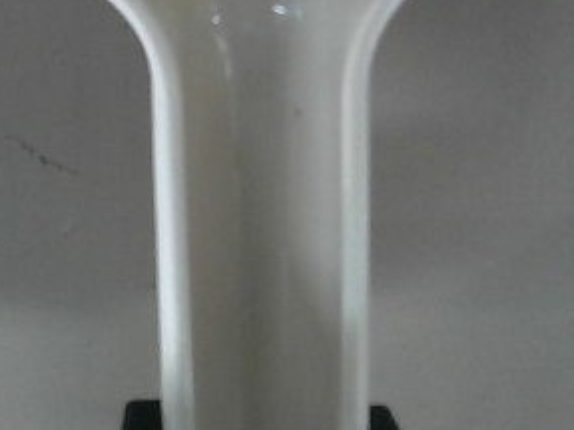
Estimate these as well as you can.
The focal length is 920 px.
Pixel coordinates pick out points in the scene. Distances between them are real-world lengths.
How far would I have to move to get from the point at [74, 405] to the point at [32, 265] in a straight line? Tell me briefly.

Best guess: 33 millimetres.

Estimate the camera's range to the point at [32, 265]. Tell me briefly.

192 millimetres, roughly.

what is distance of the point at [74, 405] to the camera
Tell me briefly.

Roughly 199 millimetres from the viewpoint.

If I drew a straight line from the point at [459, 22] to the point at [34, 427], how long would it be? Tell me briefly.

About 125 millimetres, straight-line.

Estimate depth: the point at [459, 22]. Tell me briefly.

197 millimetres from the camera.

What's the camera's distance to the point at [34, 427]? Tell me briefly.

Roughly 198 millimetres.

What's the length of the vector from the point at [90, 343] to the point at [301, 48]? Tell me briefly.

It comes to 91 millimetres.

